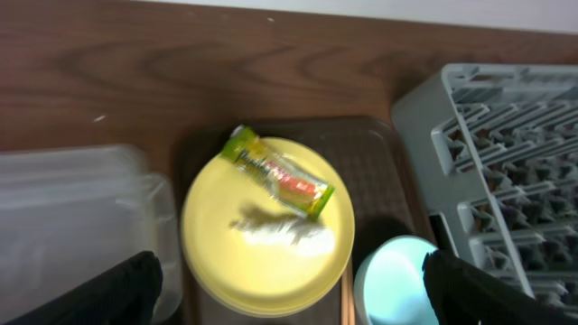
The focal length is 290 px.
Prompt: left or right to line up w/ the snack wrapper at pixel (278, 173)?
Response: Left.

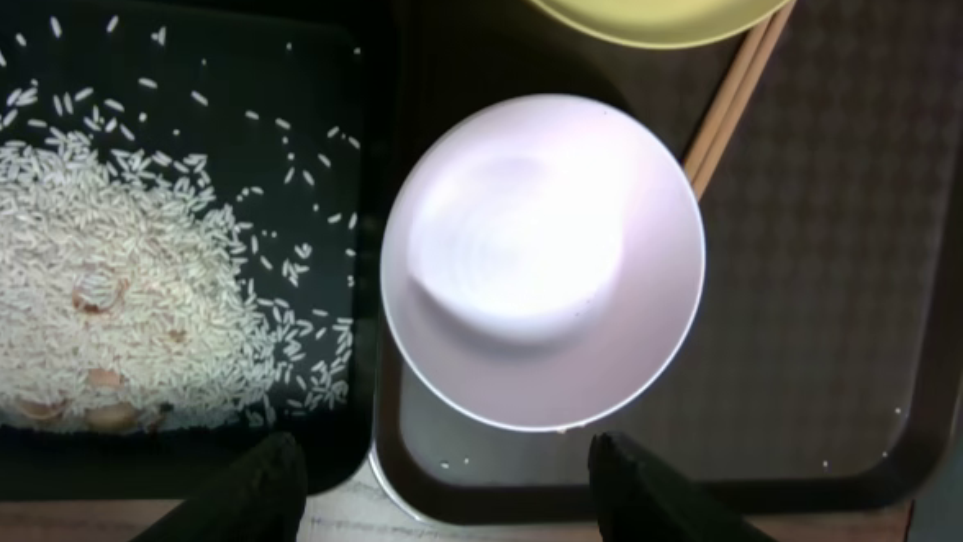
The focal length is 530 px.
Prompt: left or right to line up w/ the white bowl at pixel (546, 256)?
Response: Right.

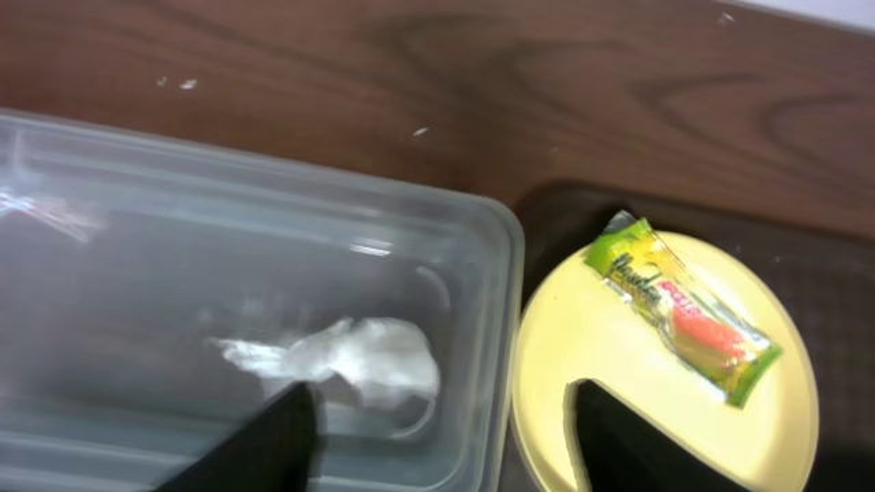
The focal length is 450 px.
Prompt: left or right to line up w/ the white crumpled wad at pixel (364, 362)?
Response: Left.

